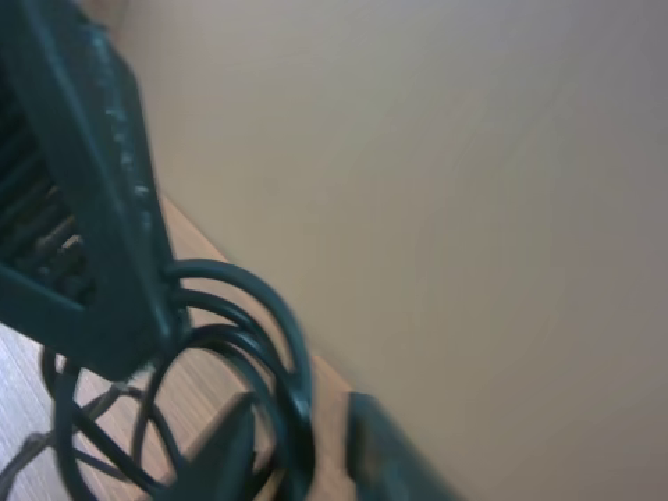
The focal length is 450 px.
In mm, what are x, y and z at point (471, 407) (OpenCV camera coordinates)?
(188, 216, 635)

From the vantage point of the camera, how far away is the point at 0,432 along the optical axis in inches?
15.68

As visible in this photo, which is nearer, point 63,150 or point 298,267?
point 63,150

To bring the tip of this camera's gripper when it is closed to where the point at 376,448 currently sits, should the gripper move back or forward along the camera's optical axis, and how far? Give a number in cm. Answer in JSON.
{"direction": "back", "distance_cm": 2.7}

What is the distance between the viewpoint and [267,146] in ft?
2.526

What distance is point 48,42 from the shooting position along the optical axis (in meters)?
0.078

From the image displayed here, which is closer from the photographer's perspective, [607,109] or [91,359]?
[91,359]

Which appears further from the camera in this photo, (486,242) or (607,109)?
(486,242)

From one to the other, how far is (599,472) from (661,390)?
0.420ft

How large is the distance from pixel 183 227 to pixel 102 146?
80.2 centimetres

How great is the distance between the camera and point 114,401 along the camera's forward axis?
0.484 metres

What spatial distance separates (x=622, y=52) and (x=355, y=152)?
0.341 meters

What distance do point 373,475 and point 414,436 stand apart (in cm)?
67.3

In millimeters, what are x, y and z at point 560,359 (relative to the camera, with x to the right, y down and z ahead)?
(278, 135, 572)

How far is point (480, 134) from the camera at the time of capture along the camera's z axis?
0.593 meters

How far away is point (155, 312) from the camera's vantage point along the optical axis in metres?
0.083

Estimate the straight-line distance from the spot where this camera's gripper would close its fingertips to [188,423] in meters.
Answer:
0.477

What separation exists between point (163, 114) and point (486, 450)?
82.7 centimetres

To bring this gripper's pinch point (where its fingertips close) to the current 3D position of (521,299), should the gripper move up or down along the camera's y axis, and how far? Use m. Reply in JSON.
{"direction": "down", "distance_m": 0.028}

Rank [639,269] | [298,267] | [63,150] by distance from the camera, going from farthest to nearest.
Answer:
[298,267], [639,269], [63,150]

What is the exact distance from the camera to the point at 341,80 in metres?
0.684

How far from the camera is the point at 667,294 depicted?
1.676 ft

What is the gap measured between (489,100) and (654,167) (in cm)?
19.7

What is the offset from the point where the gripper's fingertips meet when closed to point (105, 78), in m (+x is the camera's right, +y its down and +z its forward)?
(-0.047, -0.074, 0.006)

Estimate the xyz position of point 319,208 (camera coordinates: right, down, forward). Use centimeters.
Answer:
(-2.5, -6.9, 73.0)

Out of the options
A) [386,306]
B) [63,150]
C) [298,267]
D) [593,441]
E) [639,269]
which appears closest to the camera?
[63,150]

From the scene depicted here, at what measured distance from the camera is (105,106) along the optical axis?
94mm
